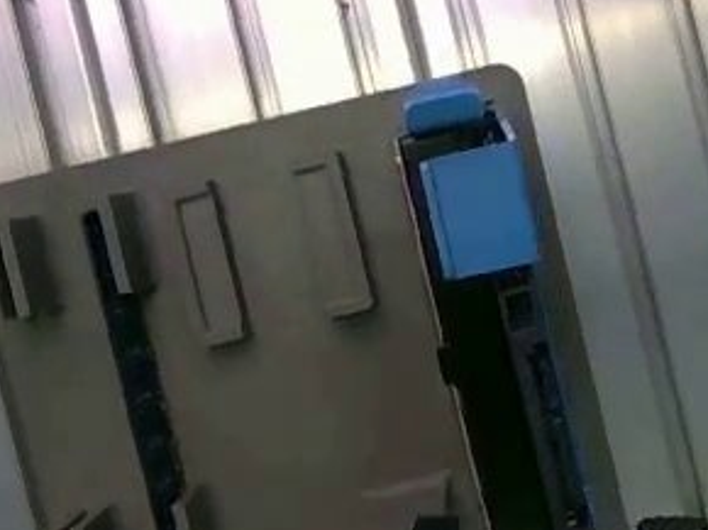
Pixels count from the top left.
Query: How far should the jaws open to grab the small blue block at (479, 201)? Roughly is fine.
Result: approx. 21 mm
